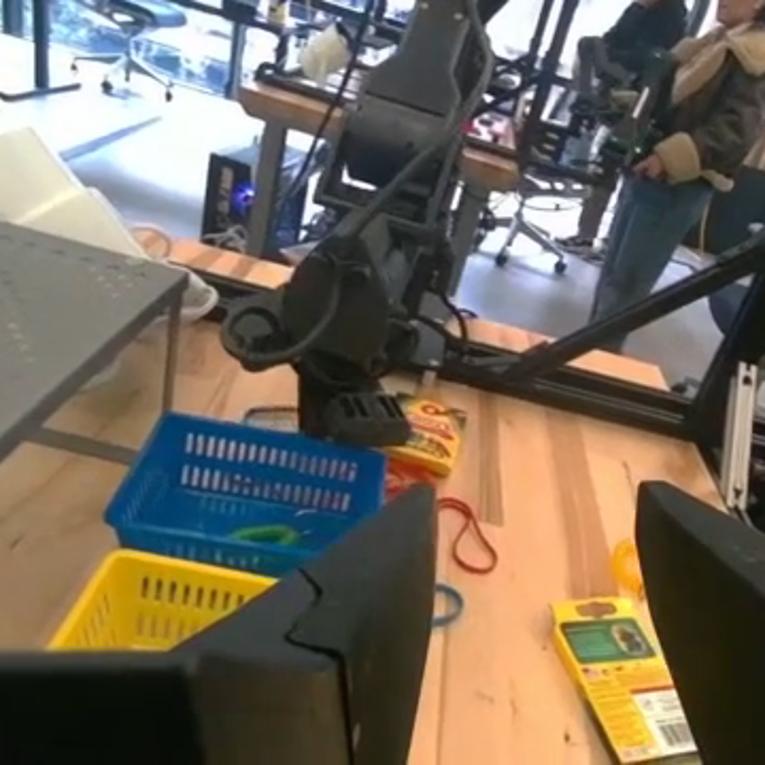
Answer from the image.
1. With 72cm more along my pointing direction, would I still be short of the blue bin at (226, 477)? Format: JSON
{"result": false}
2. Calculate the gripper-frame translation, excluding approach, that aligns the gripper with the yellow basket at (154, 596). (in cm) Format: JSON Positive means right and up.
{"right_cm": -18.4, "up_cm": -17.0}
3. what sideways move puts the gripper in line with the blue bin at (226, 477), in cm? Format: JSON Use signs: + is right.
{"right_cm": -19.0}
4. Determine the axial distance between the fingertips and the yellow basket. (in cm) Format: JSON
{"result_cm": 20.4}
